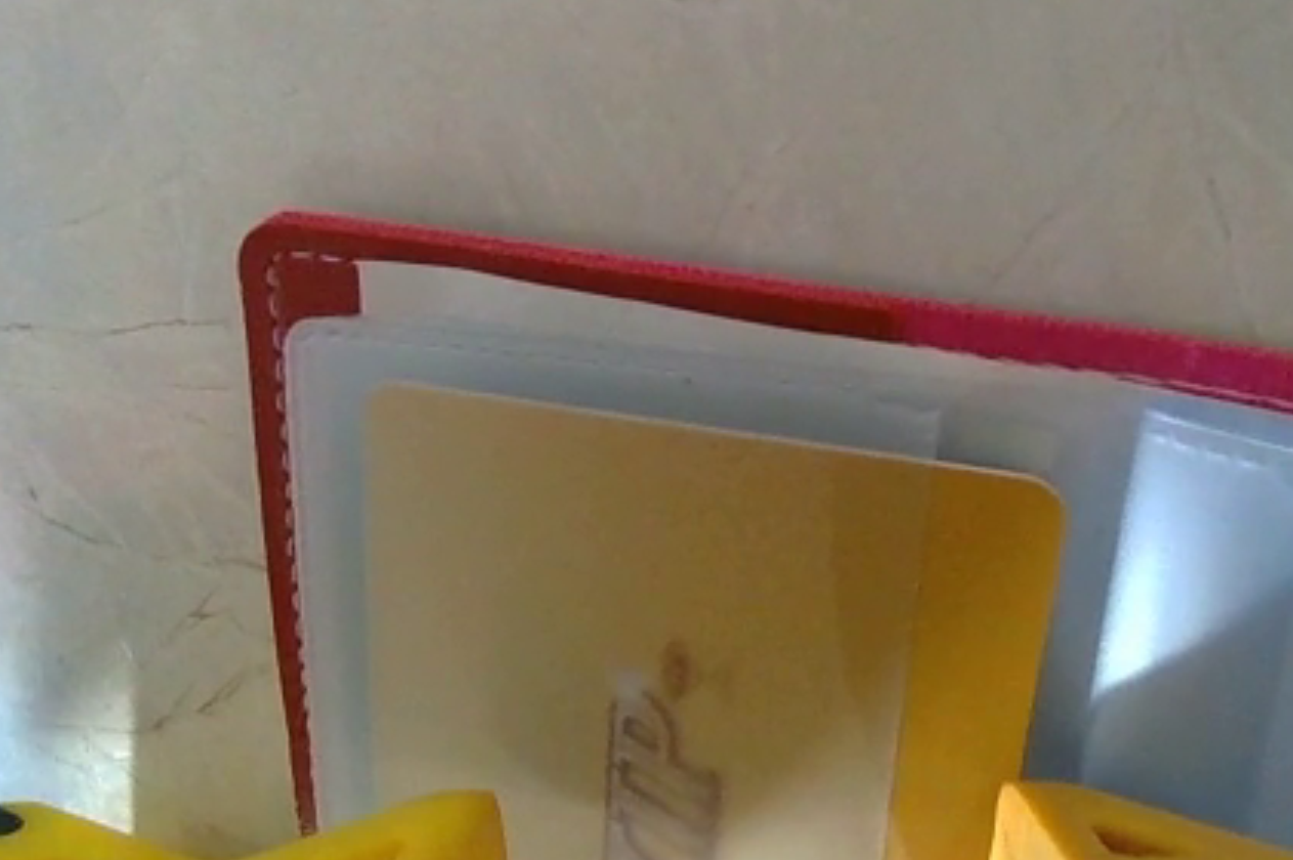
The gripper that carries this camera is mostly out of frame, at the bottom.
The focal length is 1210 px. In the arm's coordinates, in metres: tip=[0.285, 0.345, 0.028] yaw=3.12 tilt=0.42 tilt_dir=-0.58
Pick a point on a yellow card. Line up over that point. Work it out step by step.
Yellow card: at (649, 628)
Going straight down, the gripper lands at: (769, 816)
Offset right in the picture: about -0.009 m
Offset up in the picture: about 0.016 m
Picture right, in the arm's axes = (cos(yaw), sin(yaw)) = (cos(3.12), sin(3.12)) = (-1.000, 0.022)
Picture up, in the arm's axes = (-sin(yaw), cos(yaw)) = (-0.022, -1.000)
Move = offset right * picture right + offset up * picture up = -0.009 * (-1.000, 0.022) + 0.016 * (-0.022, -1.000) = (0.009, -0.016) m
Target = tip + move = (0.285, 0.345) + (0.009, -0.016) = (0.294, 0.329) m
Distance to move = sqrt(0.009^2 + (-0.016)^2) = 0.018 m
Lined up already (within 0.02 m)? 0.018 < 0.02, so yes
